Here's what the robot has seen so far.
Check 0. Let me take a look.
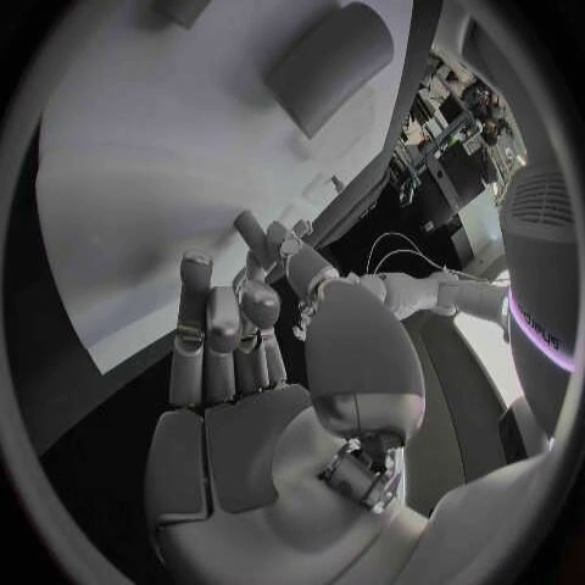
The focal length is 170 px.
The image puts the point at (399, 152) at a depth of 28 inches.
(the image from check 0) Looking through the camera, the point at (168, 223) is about 3 inches away.
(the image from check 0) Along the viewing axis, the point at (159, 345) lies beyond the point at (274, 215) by 2 inches.
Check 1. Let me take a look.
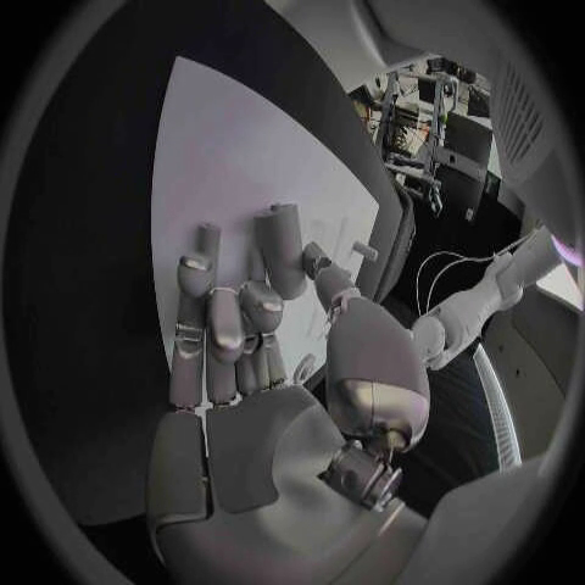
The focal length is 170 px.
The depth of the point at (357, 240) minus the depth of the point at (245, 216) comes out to 6 inches.
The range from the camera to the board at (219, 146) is 3 inches.
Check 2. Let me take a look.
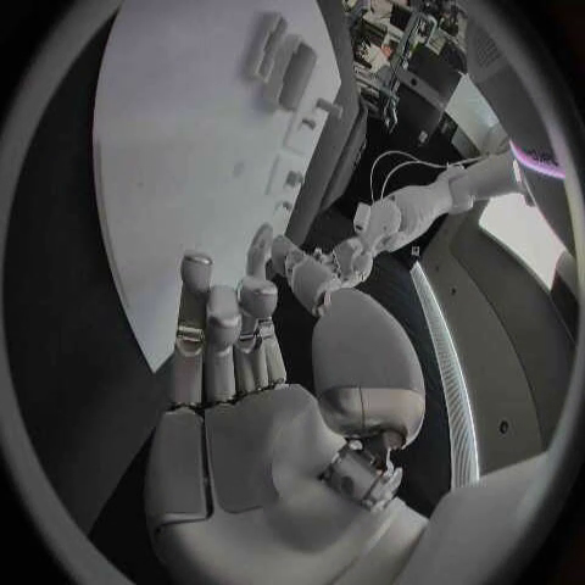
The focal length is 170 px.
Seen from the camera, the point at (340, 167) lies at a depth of 32 inches.
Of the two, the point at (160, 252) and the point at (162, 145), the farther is the point at (160, 252).
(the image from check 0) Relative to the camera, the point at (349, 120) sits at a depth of 5 inches.
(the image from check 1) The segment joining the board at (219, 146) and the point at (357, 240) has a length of 10 inches.
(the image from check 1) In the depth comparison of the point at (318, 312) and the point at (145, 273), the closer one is the point at (145, 273).
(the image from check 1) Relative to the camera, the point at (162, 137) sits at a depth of 2 inches.
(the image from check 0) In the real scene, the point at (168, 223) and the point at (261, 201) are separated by 3 inches, point to point.
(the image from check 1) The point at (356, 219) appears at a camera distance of 9 inches.
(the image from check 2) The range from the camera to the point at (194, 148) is 4 inches.
